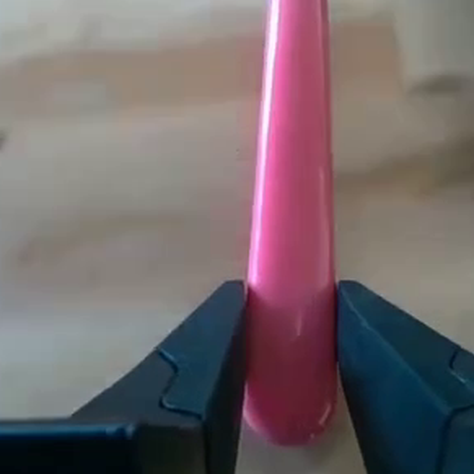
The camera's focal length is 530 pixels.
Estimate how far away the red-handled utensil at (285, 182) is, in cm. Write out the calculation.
True span ≈ 1.5 cm
Opposite edges: (256, 182), (331, 182)
Span in pixels = 331 - 256 = 75 px
Distance from the camera = focal length * true span / span in pixels = 530 * 1.5 / 75 = 10.6 cm
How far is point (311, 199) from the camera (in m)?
0.102
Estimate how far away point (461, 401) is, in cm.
6.1
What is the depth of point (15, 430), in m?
0.035
